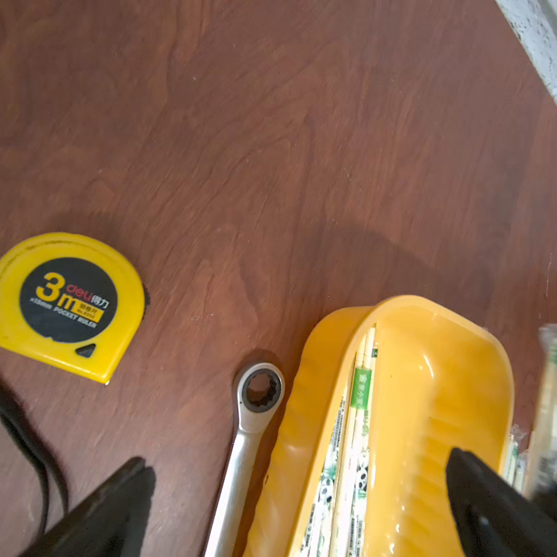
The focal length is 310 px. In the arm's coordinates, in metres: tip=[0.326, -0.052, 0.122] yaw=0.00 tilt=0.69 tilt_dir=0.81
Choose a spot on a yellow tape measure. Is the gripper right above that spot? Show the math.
Yellow tape measure: at (61, 302)
Spot straight below the gripper: (217, 372)
Offset right in the picture ≈ -0.073 m
Offset up in the picture ≈ 0.043 m
Picture right, in the arm's axes = (cos(yaw), sin(yaw)) = (cos(0.00), sin(0.00)) = (1.000, 0.000)
Picture up, in the arm's axes = (-sin(yaw), cos(yaw)) = (0.000, 1.000)
Move = offset right × picture right + offset up × picture up = -0.073 × (1.000, 0.000) + 0.043 × (0.000, 1.000) = (-0.073, 0.043) m
Goal = tip + move = (0.326, -0.052) + (-0.073, 0.043) = (0.253, -0.009) m
Length of the move = √((-0.073)² + 0.043²) = 0.085 m
Lined up (within 0.02 m)? 0.085 ≥ 0.02, so no
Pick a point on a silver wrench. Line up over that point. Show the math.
Silver wrench: at (253, 412)
Spot straight below the gripper: (217, 372)
Offset right in the picture ≈ 0.020 m
Offset up in the picture ≈ -0.024 m
Picture right, in the arm's axes = (cos(yaw), sin(yaw)) = (cos(0.00), sin(0.00)) = (1.000, 0.000)
Picture up, in the arm's axes = (-sin(yaw), cos(yaw)) = (0.000, 1.000)
Move = offset right × picture right + offset up × picture up = 0.020 × (1.000, 0.000) + (-0.024) × (0.000, 1.000) = (0.020, -0.024) m
Goal = tip + move = (0.326, -0.052) + (0.020, -0.024) = (0.346, -0.076) m
Length of the move = √(0.020² + (-0.024)²) = 0.031 m
Lined up before the move (within 0.02 m)? 0.031 ≥ 0.02, so no
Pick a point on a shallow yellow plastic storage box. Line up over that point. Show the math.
Shallow yellow plastic storage box: at (442, 387)
Spot straight below the gripper: (217, 372)
Offset right in the picture ≈ 0.182 m
Offset up in the picture ≈ -0.031 m
Picture right, in the arm's axes = (cos(yaw), sin(yaw)) = (cos(0.00), sin(0.00)) = (1.000, 0.000)
Picture up, in the arm's axes = (-sin(yaw), cos(yaw)) = (0.000, 1.000)
Move = offset right × picture right + offset up × picture up = 0.182 × (1.000, 0.000) + (-0.031) × (0.000, 1.000) = (0.182, -0.031) m
Goal = tip + move = (0.326, -0.052) + (0.182, -0.031) = (0.508, -0.083) m
Length of the move = √(0.182² + (-0.031)²) = 0.185 m
Lined up before the move (within 0.02 m)? 0.185 ≥ 0.02, so no
